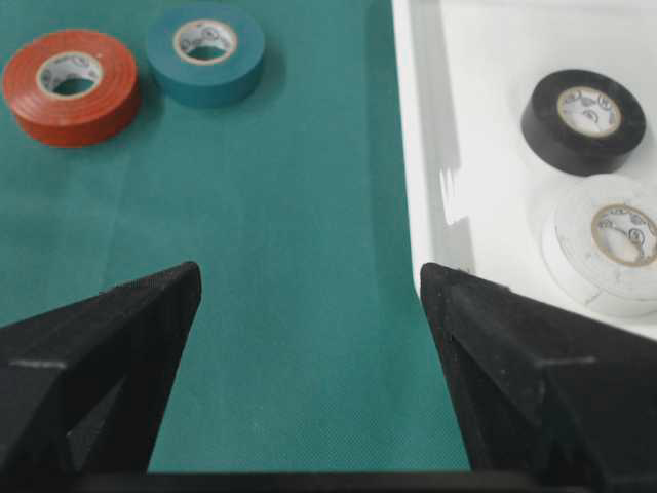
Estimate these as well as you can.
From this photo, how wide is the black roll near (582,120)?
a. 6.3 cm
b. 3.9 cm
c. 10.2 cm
a
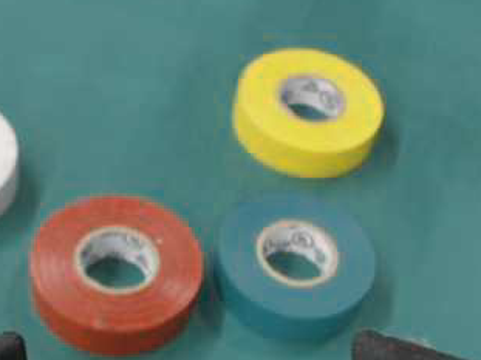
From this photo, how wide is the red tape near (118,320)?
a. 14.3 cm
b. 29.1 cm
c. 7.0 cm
c
